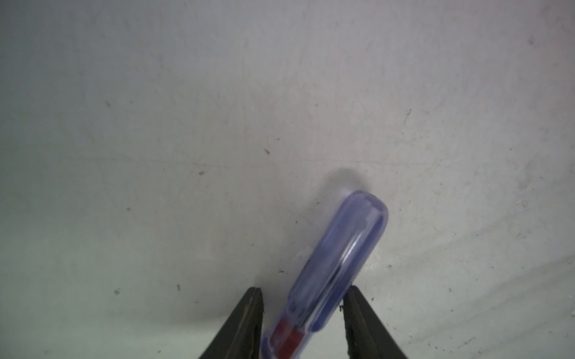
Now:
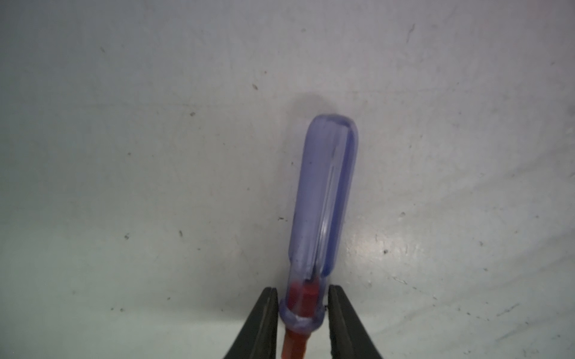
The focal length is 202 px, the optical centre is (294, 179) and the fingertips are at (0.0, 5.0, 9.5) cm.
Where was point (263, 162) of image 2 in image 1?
[269, 220]
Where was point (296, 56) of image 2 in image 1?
[308, 127]
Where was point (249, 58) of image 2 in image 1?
[264, 125]
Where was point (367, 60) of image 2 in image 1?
[370, 136]
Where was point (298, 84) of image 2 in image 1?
[307, 152]
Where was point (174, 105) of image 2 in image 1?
[182, 163]
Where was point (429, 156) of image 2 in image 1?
[414, 218]
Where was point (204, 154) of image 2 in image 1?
[211, 211]
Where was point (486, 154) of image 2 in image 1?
[459, 218]
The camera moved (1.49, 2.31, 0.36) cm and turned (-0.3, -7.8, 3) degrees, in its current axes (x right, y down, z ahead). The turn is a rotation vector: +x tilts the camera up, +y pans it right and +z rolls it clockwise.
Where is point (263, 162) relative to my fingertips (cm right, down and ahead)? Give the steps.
Same point in image 1: (269, 220)
Lens distortion: small
Corrected for the turn = (269, 220) rotated by (0.3, 7.8, -3) degrees = (299, 219)
Parallax in y = 219 - 162 = 57 px
Pixels from centre = 219 - 179 = 40 px
Depth = (focal length × move down - pixels from centre × move ahead) / parallax = (202 × 2.31 - 40 × 0.36) / 57 = (466.62 - 14.4) / 57 = 452.22 / 57 = 7.9 cm
Right of the camera = (x - centre x) × depth / focal length = (263 - 294) × 7.9 / 202 = -1.2 cm
Down from the camera = (y - centre y) × depth / focal length = (162 - 179) × 7.9 / 202 = -0.7 cm
Offset = (right, down, depth) - fingertips = (-1.2, -0.7, 7.9) - (0.0, 5.0, 9.5) = (-1.2, -5.7, -1.6) cm
Between the fingers? no
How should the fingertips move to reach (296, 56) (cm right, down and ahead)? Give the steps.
Same point in image 1: (308, 127)
Lens distortion: small
Corrected for the turn = (308, 127) rotated by (0.3, 7.8, -3) degrees = (333, 124)
Parallax in y = 124 - 56 = 68 px
Pixels from centre = 124 - 179 = -55 px
Depth = (focal length × move down - pixels from centre × move ahead) / parallax = (202 × 2.31 - (-55) × 0.36) / 68 = (466.62 - (-19.8)) / 68 = 486.42 / 68 = 7.2 cm
Right of the camera ≈ 0.1 cm
Down from the camera ≈ -4.1 cm
Offset = (right, down, depth) - fingertips = (0.1, -4.1, 7.2) - (0.0, 5.0, 9.5) = (0.1, -9.1, -2.3) cm
Between the fingers? no
